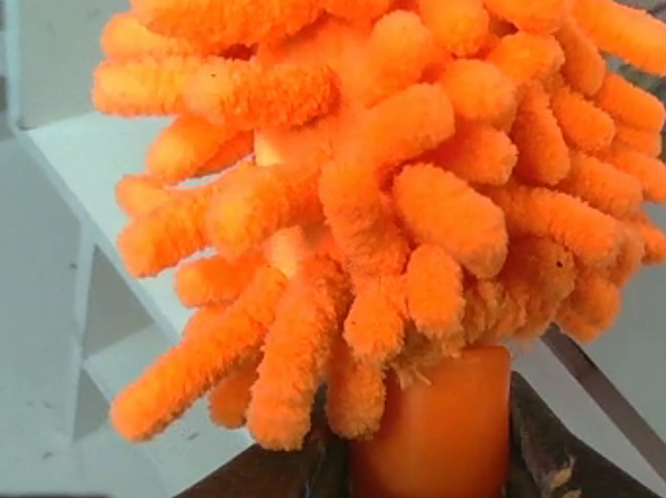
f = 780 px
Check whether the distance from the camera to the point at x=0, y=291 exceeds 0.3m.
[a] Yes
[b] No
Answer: [a]
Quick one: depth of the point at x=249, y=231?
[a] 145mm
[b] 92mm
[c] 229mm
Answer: [b]
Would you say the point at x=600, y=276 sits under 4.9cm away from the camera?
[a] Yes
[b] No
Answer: [b]
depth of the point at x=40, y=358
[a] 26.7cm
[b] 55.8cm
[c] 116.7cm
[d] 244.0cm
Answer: [b]
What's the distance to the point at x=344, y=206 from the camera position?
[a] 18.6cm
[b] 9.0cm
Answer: [b]
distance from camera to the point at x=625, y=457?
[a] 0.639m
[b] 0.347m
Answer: [b]
